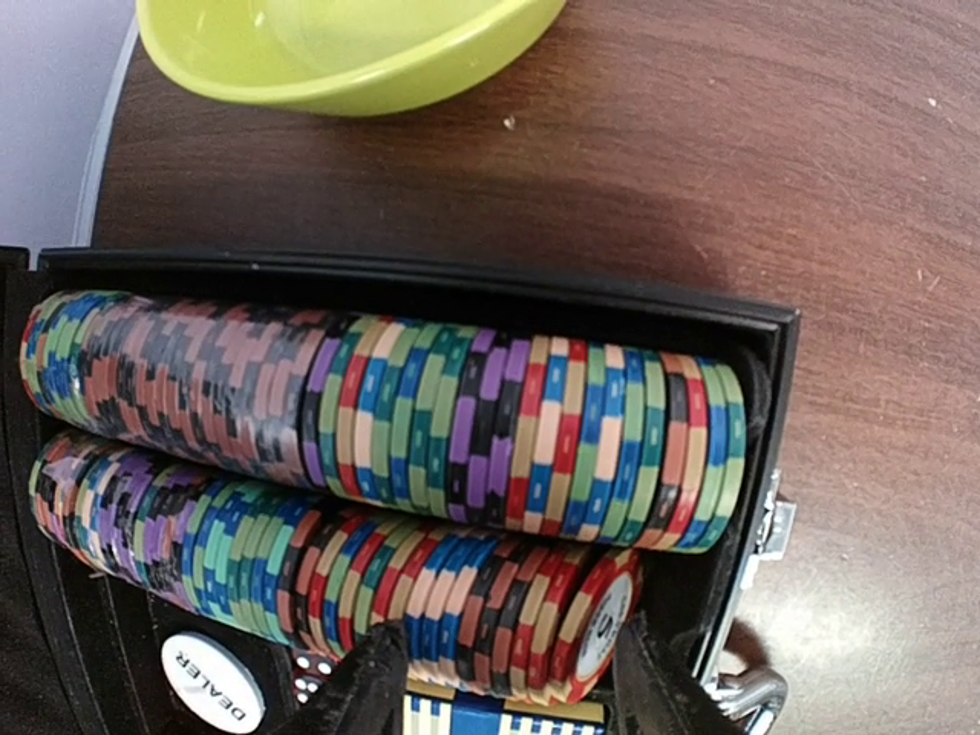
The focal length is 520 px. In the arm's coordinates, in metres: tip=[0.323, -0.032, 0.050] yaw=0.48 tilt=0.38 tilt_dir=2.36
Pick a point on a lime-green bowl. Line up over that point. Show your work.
Lime-green bowl: pixel (334, 57)
Going straight down, the gripper lands at: (509, 645)
Gap right in the picture ≈ -0.050 m
Gap up in the picture ≈ 0.139 m
Picture right, in the arm's axes = (cos(yaw), sin(yaw)) = (cos(0.48), sin(0.48)) = (0.887, 0.462)
Picture up, in the arm's axes = (-sin(yaw), cos(yaw)) = (-0.462, 0.887)
Move = gap right · picture right + gap up · picture up = -0.050 · (0.887, 0.462) + 0.139 · (-0.462, 0.887) = (-0.109, 0.100) m
Target = tip + move = (0.323, -0.032) + (-0.109, 0.100) = (0.214, 0.068) m
Length of the move = √((-0.109)² + 0.100²) = 0.148 m
Lined up already (within 0.02 m)? 0.148 ≥ 0.02, so no
